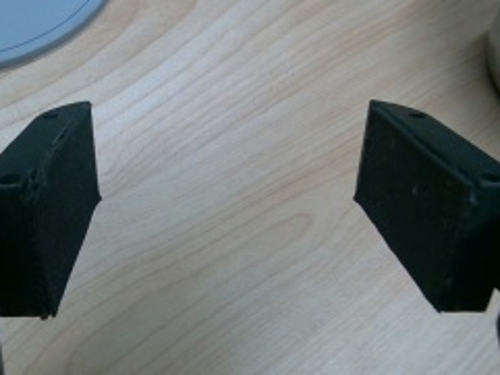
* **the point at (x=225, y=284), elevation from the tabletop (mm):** 0
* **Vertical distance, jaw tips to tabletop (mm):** 73
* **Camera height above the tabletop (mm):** 164
